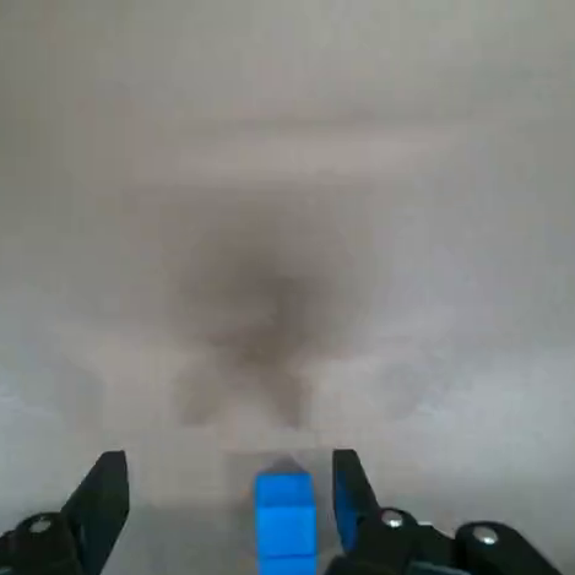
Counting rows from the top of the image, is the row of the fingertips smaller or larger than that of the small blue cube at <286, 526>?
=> Smaller.
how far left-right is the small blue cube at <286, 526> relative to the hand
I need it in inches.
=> Right: 0.7 inches.
